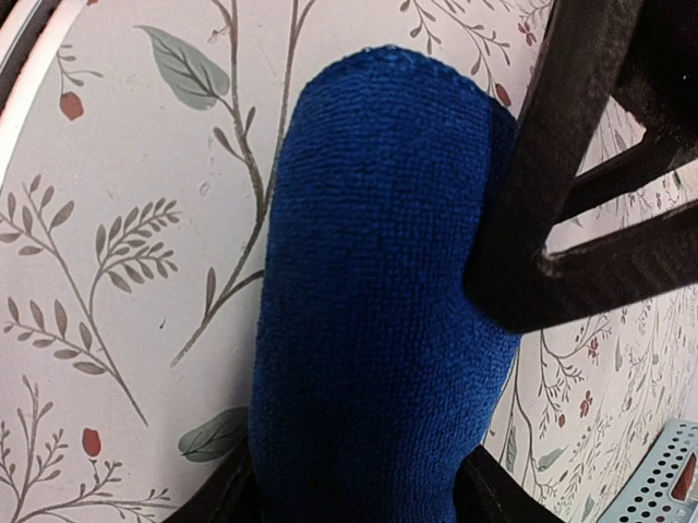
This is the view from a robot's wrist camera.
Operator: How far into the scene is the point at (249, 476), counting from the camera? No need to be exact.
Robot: 3 in
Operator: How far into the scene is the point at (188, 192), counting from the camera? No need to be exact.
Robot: 3 in
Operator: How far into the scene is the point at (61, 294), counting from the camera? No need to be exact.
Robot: 3 in
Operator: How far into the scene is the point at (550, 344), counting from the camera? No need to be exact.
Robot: 6 in
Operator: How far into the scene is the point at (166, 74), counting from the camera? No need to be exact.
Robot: 3 in
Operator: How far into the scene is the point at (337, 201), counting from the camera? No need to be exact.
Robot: 2 in
